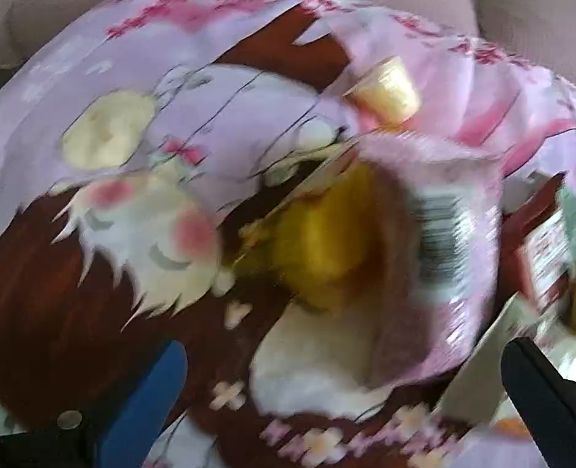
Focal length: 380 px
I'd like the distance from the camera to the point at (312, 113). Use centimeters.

21.4 cm.

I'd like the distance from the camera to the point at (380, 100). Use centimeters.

20.8 cm.

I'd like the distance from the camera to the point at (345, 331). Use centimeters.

16.2 cm.

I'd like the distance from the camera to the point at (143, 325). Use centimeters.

15.5 cm.

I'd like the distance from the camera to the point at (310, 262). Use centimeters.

14.4 cm.

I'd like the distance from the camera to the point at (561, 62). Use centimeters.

32.1 cm.

